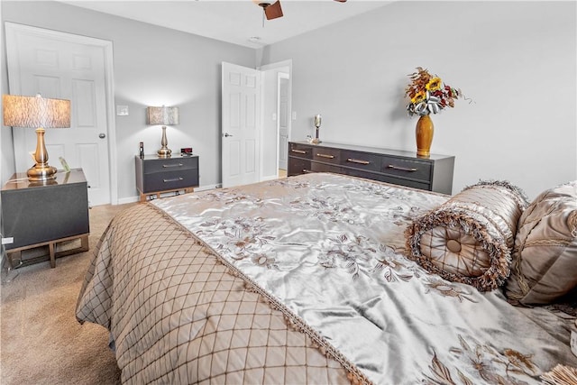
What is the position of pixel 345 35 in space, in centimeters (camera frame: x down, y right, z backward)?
(-197, 72, -416)

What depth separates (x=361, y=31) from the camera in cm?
399

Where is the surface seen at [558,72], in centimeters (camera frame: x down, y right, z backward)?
(-96, 215, -265)

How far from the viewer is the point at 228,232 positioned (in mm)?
1322

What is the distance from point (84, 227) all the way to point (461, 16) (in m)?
3.86

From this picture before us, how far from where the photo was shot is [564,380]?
556mm

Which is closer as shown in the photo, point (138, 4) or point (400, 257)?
point (400, 257)

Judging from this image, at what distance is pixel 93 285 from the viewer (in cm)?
152

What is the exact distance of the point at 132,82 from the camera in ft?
14.3

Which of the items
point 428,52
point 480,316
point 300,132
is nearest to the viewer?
point 480,316

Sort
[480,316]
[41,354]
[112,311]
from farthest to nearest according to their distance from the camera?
[41,354] > [112,311] > [480,316]

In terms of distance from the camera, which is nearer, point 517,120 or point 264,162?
point 517,120

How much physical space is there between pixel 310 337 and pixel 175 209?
1.10 metres

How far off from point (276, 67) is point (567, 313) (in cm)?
509

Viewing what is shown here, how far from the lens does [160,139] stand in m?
4.74

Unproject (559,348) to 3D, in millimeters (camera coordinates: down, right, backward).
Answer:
(331, 576, -705)

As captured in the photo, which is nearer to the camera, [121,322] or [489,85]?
[121,322]

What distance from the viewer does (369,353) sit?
0.68m

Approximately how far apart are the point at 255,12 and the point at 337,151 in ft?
6.28

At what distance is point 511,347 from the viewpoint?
0.71 m

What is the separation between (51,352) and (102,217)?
2.45m

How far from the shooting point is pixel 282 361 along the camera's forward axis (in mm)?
670

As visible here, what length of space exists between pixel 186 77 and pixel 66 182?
2794 millimetres
